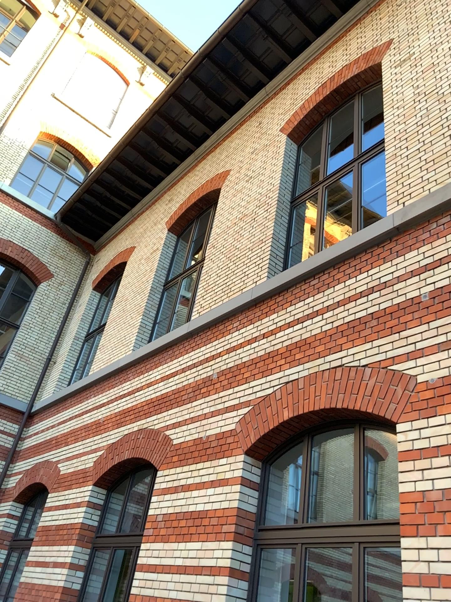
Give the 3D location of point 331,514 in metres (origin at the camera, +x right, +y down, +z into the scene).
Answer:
(0.90, 1.86, 4.22)

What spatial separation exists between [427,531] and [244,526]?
1.87 metres

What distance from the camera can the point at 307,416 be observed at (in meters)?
4.55

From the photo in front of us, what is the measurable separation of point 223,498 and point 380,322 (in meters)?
2.26

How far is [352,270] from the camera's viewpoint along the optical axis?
4.93 metres

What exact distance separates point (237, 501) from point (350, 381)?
155 centimetres

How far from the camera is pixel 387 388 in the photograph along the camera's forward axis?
395 cm

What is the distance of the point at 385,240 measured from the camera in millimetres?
4828

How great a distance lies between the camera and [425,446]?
3414 millimetres

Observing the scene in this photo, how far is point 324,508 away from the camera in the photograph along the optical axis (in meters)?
4.30

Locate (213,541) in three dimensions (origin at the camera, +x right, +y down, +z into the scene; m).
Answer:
(-0.11, 2.37, 4.81)

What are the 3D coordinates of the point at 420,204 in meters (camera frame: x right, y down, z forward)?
(1.76, -0.81, 4.47)

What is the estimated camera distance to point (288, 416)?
466 centimetres

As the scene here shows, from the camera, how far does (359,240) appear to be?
495cm

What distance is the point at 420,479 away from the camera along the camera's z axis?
335 centimetres
